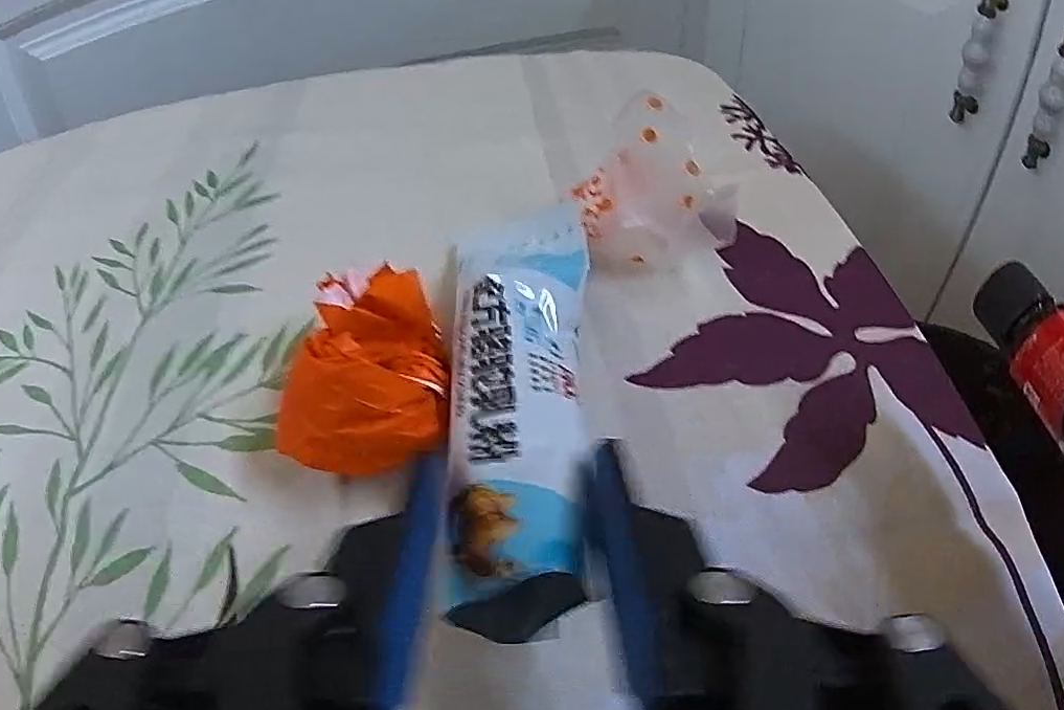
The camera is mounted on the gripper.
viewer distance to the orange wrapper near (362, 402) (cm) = 13.3
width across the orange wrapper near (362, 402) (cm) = 3.6
